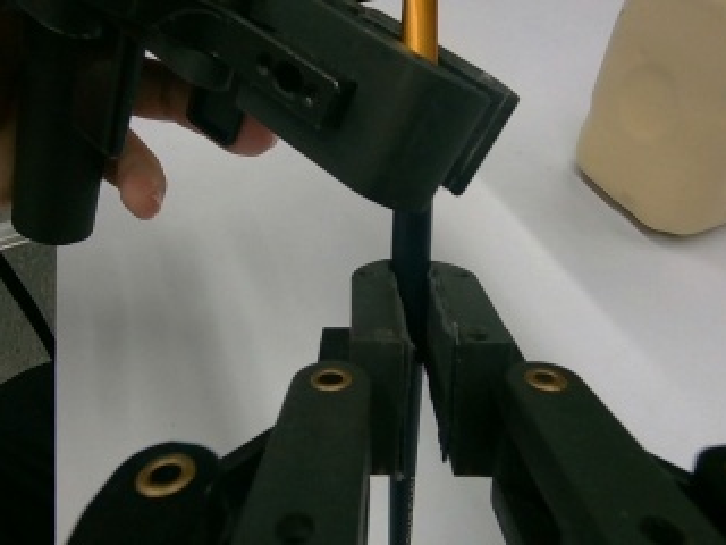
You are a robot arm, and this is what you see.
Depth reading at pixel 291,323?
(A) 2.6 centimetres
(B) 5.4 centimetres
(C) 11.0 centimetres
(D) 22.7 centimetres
D

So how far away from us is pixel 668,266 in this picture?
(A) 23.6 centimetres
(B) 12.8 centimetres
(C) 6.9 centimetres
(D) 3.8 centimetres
A

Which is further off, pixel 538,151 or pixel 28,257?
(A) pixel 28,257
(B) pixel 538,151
A

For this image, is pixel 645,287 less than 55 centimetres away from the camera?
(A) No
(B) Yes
B

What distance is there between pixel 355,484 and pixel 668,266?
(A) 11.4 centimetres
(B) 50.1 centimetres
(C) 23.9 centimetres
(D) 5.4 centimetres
C

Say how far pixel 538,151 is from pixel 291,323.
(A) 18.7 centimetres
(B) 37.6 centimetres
A

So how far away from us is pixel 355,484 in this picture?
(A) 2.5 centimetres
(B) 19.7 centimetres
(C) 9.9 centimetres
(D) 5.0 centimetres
D

